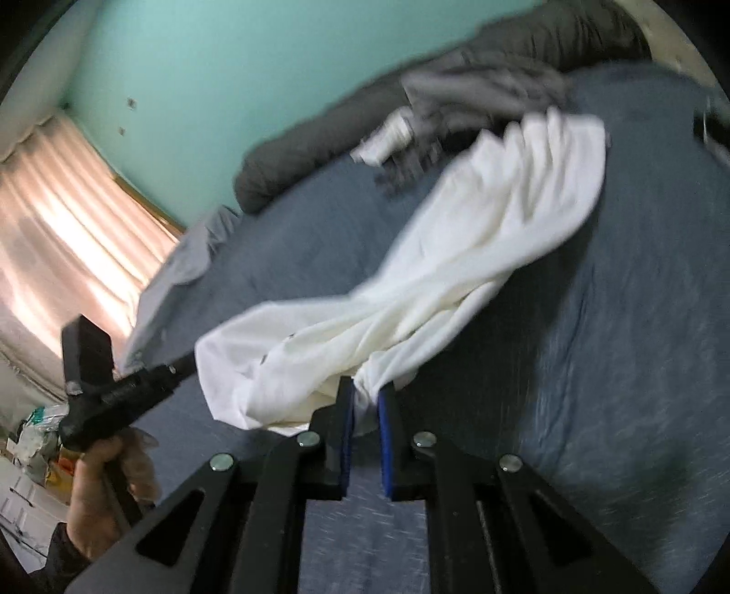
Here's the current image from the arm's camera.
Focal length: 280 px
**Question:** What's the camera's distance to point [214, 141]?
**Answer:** 40.2 in, roughly.

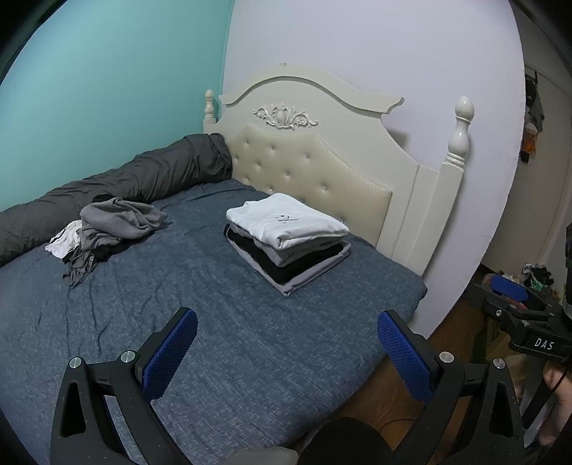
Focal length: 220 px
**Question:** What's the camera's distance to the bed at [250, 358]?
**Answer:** 14.7 in, roughly.

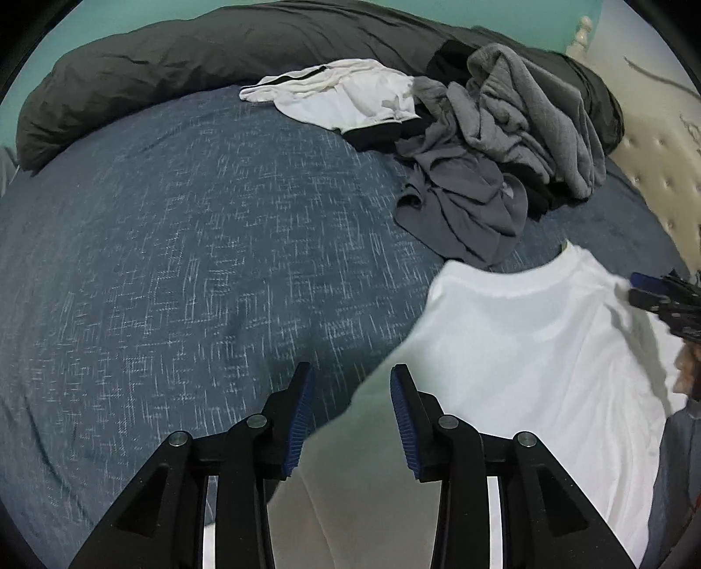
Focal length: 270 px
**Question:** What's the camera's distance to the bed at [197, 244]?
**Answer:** 6.2 in, roughly.

